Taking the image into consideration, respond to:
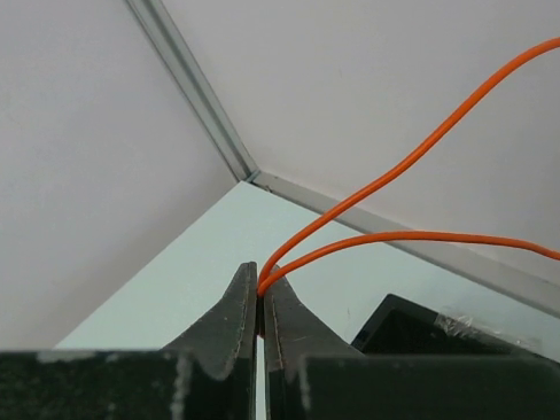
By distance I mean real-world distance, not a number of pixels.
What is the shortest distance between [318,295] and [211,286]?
13.2 cm

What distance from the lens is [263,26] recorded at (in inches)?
15.62

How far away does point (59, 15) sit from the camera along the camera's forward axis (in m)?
0.472

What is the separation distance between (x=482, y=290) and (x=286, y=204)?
25.2 cm

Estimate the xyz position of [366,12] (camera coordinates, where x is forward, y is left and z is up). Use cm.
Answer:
(29.9, -5.7, 13.0)

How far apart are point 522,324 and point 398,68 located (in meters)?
0.202

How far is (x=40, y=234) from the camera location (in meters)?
0.526

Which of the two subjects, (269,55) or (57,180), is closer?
(269,55)

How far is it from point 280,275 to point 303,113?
345 millimetres

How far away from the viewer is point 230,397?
43 millimetres

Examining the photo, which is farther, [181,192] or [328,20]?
[181,192]

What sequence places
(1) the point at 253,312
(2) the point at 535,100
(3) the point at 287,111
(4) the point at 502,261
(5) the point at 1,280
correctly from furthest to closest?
1. (5) the point at 1,280
2. (3) the point at 287,111
3. (4) the point at 502,261
4. (2) the point at 535,100
5. (1) the point at 253,312

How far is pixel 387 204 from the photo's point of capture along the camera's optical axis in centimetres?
45.6

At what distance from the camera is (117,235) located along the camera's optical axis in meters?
0.584

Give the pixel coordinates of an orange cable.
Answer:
[436, 138]

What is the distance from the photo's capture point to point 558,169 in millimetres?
276

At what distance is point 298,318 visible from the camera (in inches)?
3.78

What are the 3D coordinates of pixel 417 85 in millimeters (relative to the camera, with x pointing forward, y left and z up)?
(312, -94, 85)
